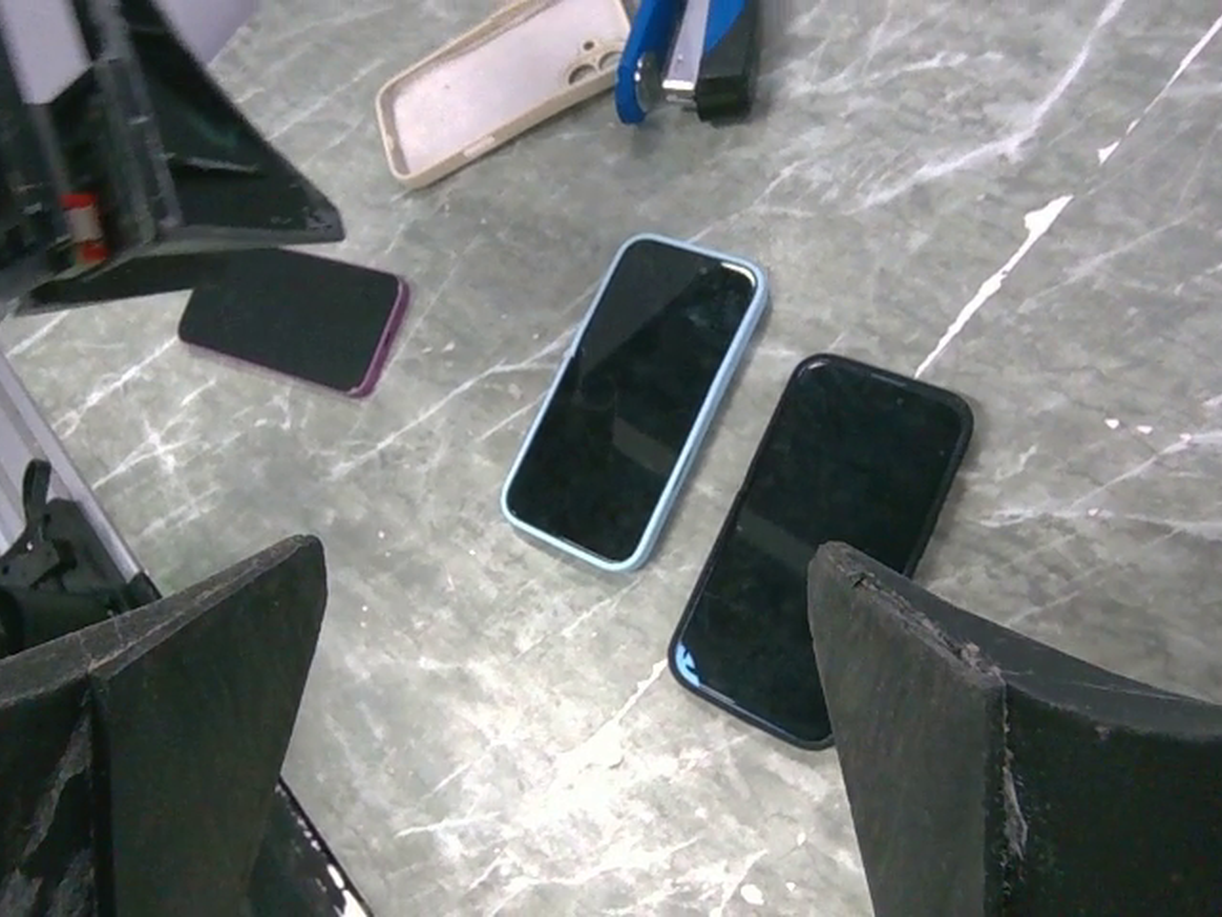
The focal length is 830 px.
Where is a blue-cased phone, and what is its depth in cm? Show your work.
Pixel: (636, 402)
Opposite edges: (562, 551), (703, 248)
Size in pixels = √((703 − 562)² + (551 − 248)²) = 334 px
Real size ≈ 15.2 cm
Distance from the camera = focal length × real size / size in pixels = 830 × 15.2 / 334 = 37.8 cm
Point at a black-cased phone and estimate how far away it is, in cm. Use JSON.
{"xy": [852, 459], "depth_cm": 33.5}
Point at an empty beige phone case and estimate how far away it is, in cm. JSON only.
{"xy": [501, 85], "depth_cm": 46.0}
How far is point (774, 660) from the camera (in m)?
0.325
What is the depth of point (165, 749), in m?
0.094
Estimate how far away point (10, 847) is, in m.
0.070
